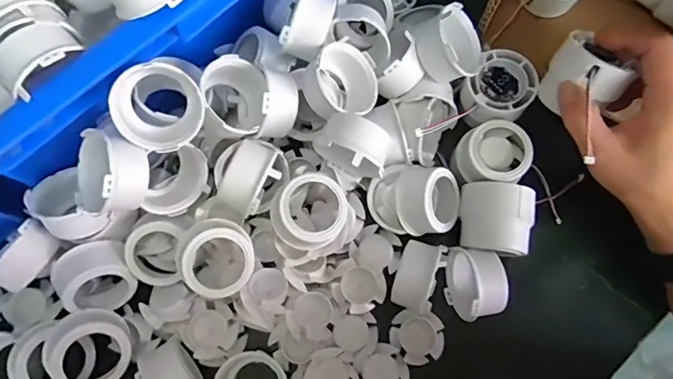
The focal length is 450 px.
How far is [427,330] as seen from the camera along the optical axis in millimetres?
346

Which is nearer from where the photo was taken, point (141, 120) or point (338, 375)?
point (141, 120)

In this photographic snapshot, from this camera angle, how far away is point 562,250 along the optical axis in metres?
0.373

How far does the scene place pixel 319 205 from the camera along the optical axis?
0.345 m

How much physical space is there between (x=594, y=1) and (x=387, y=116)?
24.5cm

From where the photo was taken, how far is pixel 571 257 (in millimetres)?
372

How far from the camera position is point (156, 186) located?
0.341 metres

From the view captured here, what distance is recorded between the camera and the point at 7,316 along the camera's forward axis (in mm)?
351

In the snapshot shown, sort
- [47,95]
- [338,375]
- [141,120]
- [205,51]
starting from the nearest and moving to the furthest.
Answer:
1. [47,95]
2. [141,120]
3. [338,375]
4. [205,51]

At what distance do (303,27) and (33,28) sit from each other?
0.163 meters

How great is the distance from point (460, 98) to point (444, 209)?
0.094 meters

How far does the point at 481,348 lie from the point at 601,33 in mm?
316

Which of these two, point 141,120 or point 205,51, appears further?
point 205,51

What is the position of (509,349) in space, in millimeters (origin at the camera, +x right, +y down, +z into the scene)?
(157, 145, 411)

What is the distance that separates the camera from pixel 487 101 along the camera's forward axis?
0.350 metres

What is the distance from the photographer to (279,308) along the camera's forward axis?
0.332 metres

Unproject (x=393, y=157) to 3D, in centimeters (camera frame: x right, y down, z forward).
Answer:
(4.4, -2.5, 35.4)

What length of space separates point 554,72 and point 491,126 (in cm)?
5.7

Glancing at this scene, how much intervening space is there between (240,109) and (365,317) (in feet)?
0.610

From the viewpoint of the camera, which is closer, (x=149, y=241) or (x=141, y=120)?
(x=141, y=120)

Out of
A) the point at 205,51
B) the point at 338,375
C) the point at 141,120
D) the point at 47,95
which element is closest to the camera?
the point at 47,95

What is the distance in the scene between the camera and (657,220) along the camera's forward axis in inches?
12.35

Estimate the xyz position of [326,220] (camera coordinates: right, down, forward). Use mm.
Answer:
(-7, 23, 337)
